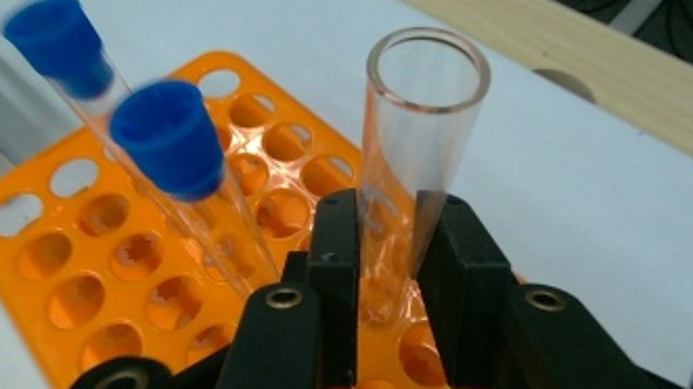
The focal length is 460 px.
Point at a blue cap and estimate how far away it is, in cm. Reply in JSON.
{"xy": [49, 30], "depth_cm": 9.4}
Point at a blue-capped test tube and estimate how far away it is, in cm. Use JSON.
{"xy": [162, 130], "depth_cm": 7.5}
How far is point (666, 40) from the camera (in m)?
1.251
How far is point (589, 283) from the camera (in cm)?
19.3
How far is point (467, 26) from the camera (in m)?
0.314
